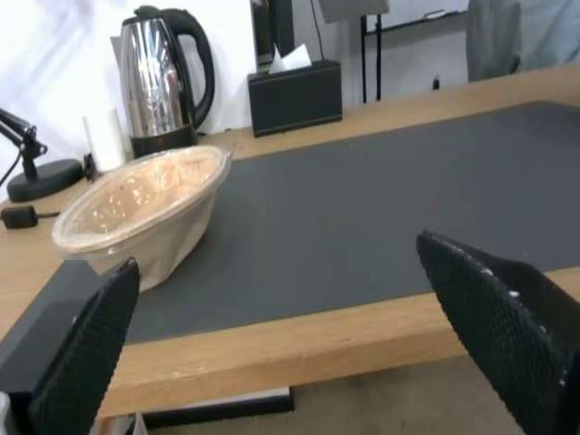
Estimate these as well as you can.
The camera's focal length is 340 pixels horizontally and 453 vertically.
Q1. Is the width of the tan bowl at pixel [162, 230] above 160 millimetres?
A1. no

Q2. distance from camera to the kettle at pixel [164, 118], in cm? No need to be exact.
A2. 71 centimetres

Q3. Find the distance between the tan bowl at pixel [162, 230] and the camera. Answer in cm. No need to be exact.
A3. 28 centimetres

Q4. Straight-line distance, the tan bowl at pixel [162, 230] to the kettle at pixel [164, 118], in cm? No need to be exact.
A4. 47 centimetres

